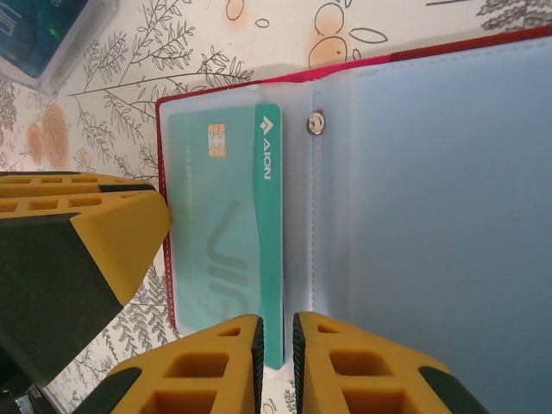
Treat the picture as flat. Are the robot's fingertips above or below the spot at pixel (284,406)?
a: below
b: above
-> b
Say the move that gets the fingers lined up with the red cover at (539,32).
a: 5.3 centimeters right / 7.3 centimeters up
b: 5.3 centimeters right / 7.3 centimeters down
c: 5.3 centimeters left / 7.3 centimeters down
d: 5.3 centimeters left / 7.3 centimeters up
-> a
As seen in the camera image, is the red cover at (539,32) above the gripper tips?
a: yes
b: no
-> a
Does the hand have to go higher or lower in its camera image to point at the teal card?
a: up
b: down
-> a
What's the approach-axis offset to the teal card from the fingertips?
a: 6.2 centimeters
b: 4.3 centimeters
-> b
